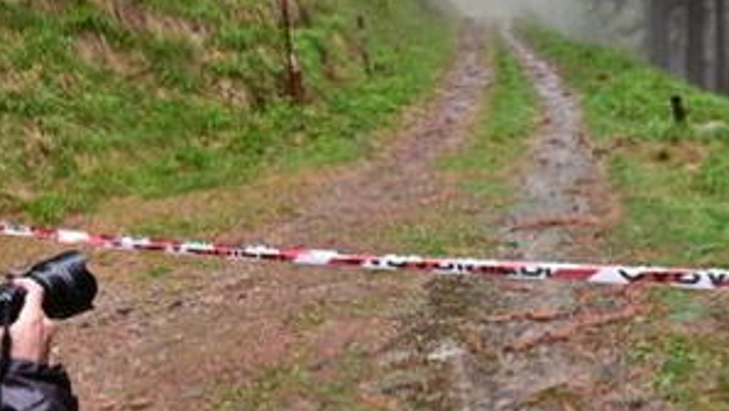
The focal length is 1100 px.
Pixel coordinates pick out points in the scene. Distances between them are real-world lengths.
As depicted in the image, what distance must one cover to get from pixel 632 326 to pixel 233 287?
274 cm

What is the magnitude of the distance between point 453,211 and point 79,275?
23.1ft

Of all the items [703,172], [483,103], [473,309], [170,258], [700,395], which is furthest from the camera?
[483,103]

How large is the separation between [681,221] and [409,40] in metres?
17.9

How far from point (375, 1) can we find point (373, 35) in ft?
15.4

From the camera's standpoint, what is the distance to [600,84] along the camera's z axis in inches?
783

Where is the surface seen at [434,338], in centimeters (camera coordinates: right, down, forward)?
(38, 75, 622)

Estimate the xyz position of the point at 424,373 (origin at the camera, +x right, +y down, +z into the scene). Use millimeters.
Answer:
(305, 868, 5731)

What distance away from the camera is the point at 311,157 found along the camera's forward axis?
1218 centimetres

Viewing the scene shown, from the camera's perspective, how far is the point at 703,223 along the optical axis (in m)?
8.47

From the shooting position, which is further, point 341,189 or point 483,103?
point 483,103

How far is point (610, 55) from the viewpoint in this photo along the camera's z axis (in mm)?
25528

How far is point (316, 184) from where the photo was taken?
1088 centimetres

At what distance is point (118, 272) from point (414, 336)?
111 inches

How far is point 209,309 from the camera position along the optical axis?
7.16 metres

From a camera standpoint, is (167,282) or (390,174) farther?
(390,174)

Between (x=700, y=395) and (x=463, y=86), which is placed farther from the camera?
(x=463, y=86)

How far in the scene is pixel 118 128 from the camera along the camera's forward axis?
38.0 feet

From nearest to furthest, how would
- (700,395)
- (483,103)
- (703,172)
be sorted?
1. (700,395)
2. (703,172)
3. (483,103)

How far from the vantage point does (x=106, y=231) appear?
911 cm

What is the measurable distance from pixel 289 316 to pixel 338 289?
59cm

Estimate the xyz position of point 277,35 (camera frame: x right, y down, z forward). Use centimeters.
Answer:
(-126, -245, 1591)

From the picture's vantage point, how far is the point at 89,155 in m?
10.9
